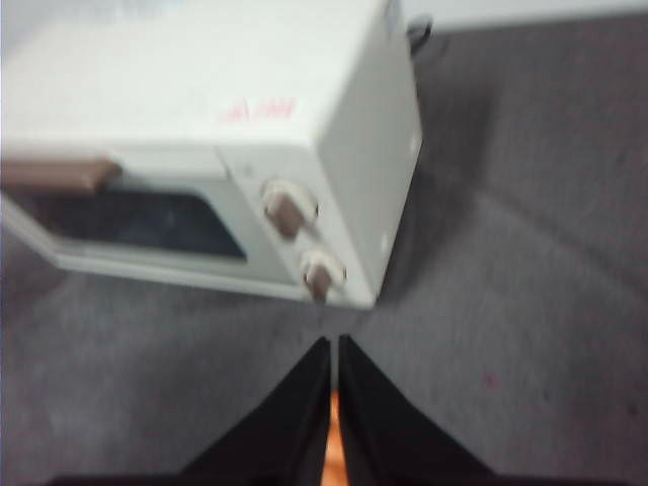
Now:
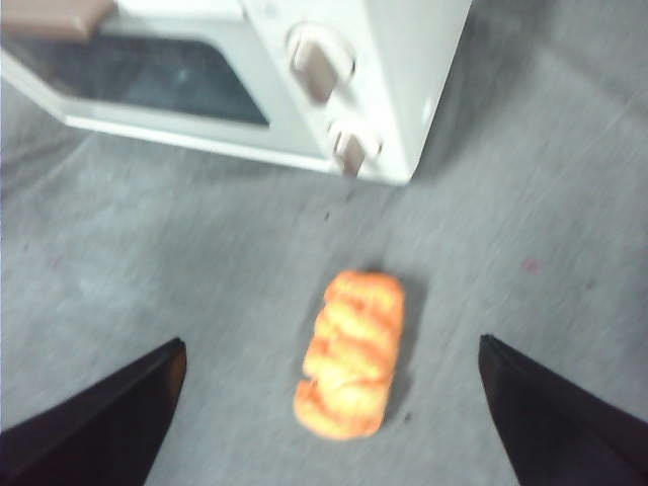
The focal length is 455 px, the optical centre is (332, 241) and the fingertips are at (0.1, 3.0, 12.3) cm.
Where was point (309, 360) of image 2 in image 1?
out of view
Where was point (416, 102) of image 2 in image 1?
[374, 237]
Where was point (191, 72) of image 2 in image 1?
[179, 218]
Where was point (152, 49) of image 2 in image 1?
[146, 200]
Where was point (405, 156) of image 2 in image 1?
[367, 281]
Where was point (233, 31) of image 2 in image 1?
[217, 186]
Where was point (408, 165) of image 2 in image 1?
[371, 289]
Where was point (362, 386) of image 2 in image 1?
out of view
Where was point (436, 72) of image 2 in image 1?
[390, 215]
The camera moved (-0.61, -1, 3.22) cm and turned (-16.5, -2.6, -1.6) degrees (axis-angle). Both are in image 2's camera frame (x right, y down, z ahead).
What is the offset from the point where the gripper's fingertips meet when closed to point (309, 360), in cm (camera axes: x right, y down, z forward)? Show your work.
Same point in image 1: out of view, so can't triangulate
Depth ~ 30.7 cm
Right of the camera = (x - centre x) * depth / focal length = (309 - 332) * 30.7 / 455 = -1.6 cm
Down from the camera = (y - centre y) * depth / focal length = (360 - 241) * 30.7 / 455 = 8.0 cm
From the fingertips = (right, down, depth) - fingertips = (-1.6, 8.0, 30.7) - (0.1, 3.0, 12.3) = (-1.7, 5.0, 18.4) cm
Between the fingers? no
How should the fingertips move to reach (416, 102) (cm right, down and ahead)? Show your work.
Same point in image 1: (374, 237)
Lens distortion: small
Corrected for the turn = (374, 237) rotated by (16.5, 2.6, 1.6) degrees = (399, 103)
Shift in x = 399 - 416 = -17 px
Pixels from centre = 399 - 332 = 67 px
Depth = (focal length * move right - pixels from centre * move ahead) / shift = (455 * (-0.61) - 67 * 3.22) / (-17) = (-277.55 - 215.74) / (-17) = -493.29 / (-17) = 29.0 cm
Right of the camera = (x - centre x) * depth / focal length = (416 - 332) * 29.0 / 455 = 5.4 cm
Down from the camera = (y - centre y) * depth / focal length = (102 - 241) * 29.0 / 455 = -8.9 cm
From the fingertips = (right, down, depth) - fingertips = (5.4, -8.9, 29.0) - (0.1, 3.0, 12.3) = (5.3, -11.9, 16.7) cm
Between the fingers? no
